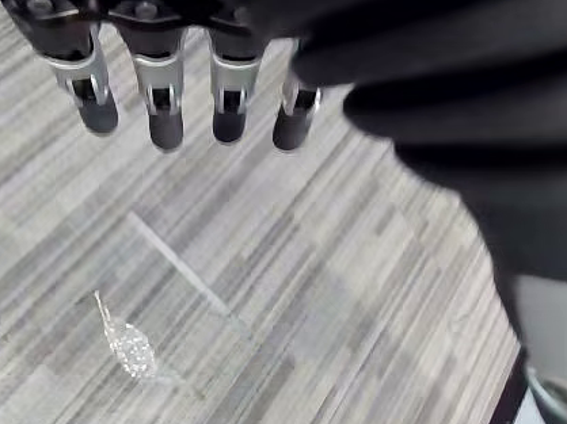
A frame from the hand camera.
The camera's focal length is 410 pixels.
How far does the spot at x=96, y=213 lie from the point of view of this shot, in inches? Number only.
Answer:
22.6
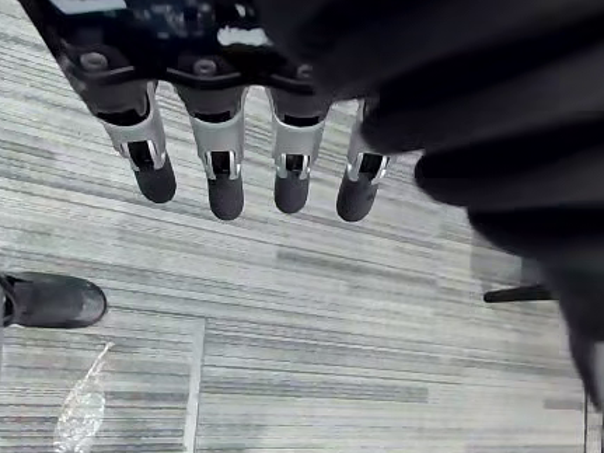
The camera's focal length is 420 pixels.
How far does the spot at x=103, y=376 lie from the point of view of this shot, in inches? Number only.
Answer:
21.3
